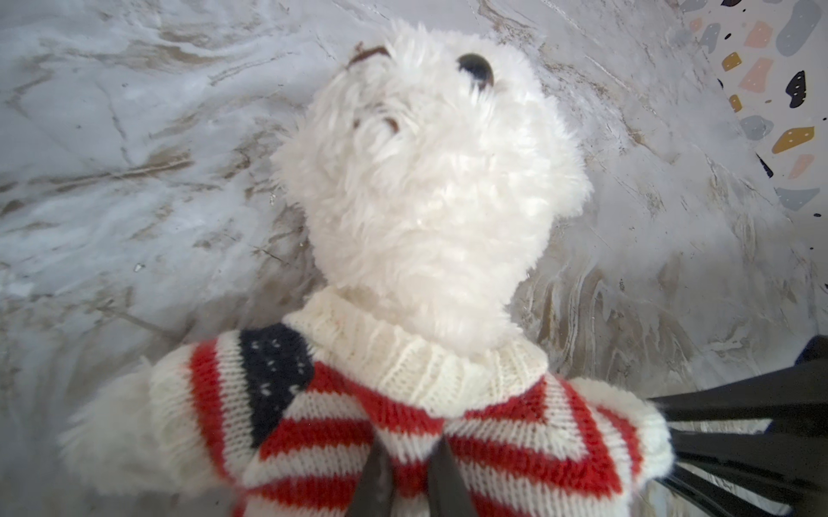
Operator: With sorted(objs, key=lambda o: o.x), would the sweater at (274, 403) appear after or before a detection at the image's centre column?
Robot: Before.
Operator: One statement says the sweater at (274, 403) is right of the image centre; another says it is left. Which should be accepted, the first or the second?
Robot: The second.
